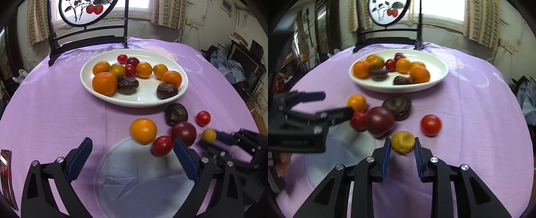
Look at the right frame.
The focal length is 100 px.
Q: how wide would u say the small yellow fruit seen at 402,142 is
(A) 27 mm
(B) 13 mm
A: (A) 27 mm
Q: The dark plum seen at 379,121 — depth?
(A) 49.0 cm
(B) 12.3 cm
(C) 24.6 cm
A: (B) 12.3 cm
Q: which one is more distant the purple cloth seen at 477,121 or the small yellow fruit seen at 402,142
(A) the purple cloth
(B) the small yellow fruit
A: (A) the purple cloth
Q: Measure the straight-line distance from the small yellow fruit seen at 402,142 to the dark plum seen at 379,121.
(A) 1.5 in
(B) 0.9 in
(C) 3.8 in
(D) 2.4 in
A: (A) 1.5 in
